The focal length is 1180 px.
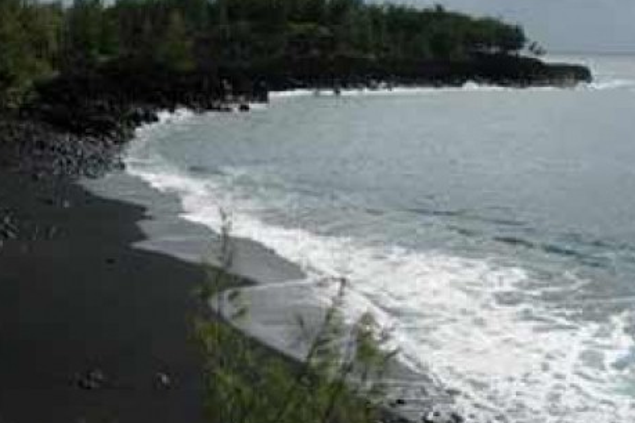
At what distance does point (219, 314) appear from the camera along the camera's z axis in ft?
21.5

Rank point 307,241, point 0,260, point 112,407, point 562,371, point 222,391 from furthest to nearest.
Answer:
point 307,241, point 0,260, point 562,371, point 112,407, point 222,391

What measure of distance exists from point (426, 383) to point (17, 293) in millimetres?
8222

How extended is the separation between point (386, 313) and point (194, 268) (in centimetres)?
473

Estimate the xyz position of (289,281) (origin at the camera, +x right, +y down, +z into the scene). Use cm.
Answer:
(-61, 153, 2577)

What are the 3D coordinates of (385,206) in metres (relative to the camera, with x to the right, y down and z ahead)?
(2.52, -0.18, 43.76)

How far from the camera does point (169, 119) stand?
78075 mm

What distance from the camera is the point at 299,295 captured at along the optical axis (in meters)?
24.1

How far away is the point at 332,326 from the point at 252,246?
24270mm

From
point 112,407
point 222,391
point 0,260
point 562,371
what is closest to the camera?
point 222,391

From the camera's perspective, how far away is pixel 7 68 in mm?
43326

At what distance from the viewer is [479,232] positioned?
123 ft

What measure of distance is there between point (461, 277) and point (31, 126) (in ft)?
103

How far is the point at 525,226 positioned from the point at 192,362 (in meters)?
22.9

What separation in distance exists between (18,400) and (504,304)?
41.0ft

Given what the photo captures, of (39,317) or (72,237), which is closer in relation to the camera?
(39,317)

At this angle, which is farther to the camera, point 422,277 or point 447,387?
point 422,277

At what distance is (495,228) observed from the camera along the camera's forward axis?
38.5 meters

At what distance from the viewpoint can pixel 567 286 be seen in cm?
2823

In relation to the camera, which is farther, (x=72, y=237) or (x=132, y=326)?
(x=72, y=237)

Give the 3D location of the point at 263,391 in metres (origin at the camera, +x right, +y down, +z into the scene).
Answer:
(-0.27, 0.92, 5.98)

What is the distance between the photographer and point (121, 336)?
19565mm

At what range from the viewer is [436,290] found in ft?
87.4
